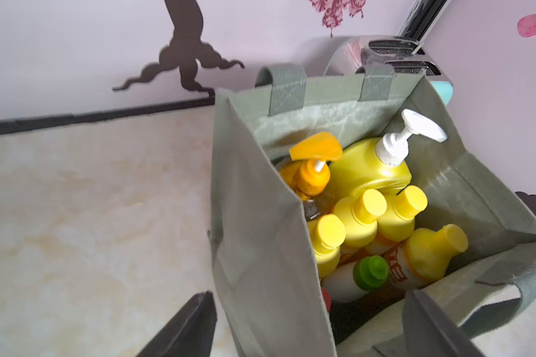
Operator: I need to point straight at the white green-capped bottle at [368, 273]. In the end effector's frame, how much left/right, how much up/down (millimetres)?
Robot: Right 65mm and down 151mm.
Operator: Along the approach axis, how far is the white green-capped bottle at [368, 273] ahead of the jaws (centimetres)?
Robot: About 14.6cm.
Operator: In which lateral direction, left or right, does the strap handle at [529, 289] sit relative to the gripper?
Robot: Right.
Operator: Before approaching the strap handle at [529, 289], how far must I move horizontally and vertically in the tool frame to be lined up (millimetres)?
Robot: Right 164mm and down 88mm.
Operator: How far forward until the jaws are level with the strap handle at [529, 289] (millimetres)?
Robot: About 77mm.
